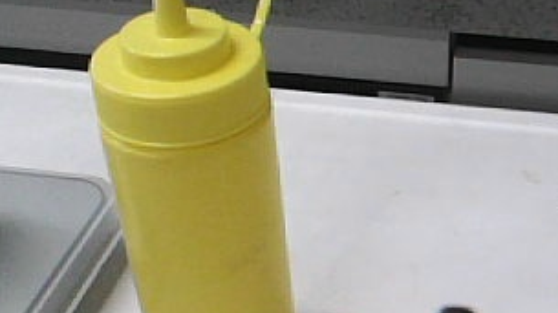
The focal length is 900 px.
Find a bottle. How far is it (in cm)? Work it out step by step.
Position in the image: (182, 86)
Opposite edges: (100, 131), (272, 133)
Apparent span = √((272 - 100)² + (133 - 131)²) = 172 px
Real span ≈ 6.0 cm
Distance from the camera = focal length × real span / apparent span = 900 × 6.0 / 172 = 31.4 cm
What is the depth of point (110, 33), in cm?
62.1
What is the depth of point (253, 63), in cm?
31.7
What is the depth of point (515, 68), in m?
0.582
